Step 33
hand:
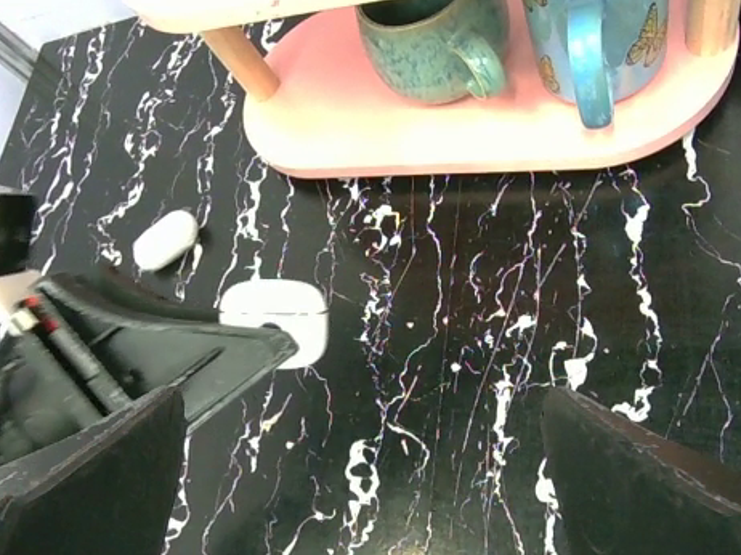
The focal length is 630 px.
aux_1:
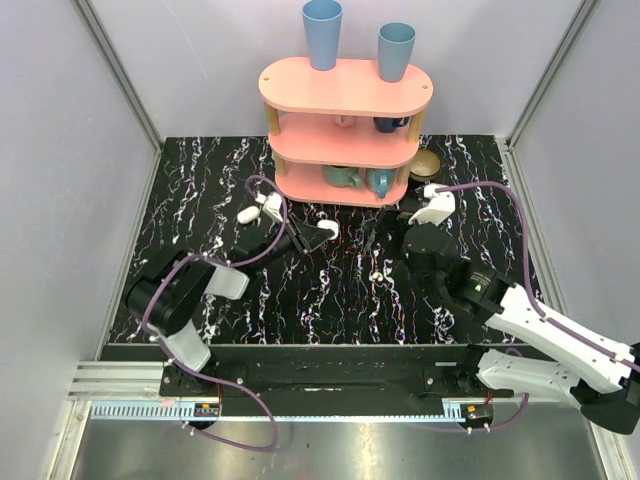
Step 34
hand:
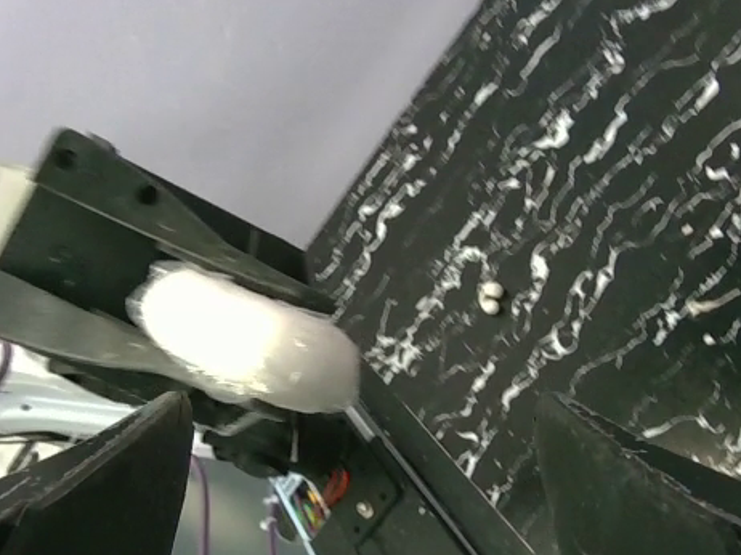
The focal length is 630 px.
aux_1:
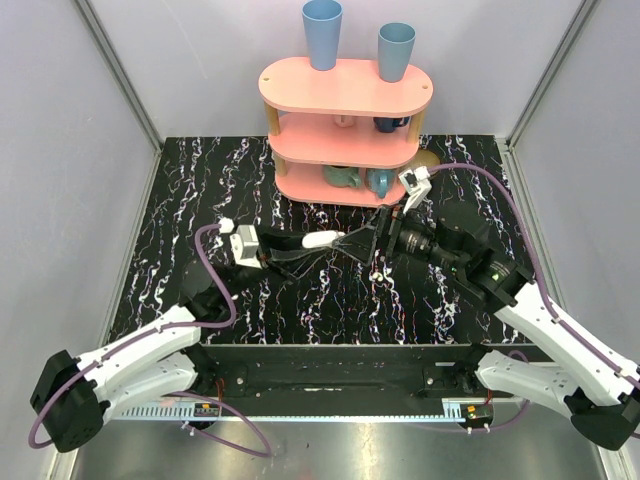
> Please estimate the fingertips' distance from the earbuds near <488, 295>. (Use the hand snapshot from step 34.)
About 43.6cm.
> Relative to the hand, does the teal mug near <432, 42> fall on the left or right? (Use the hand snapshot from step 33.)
Right, no doubt.
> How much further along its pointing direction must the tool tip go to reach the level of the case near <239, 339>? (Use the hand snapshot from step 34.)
The case near <239, 339>: 1.7cm.
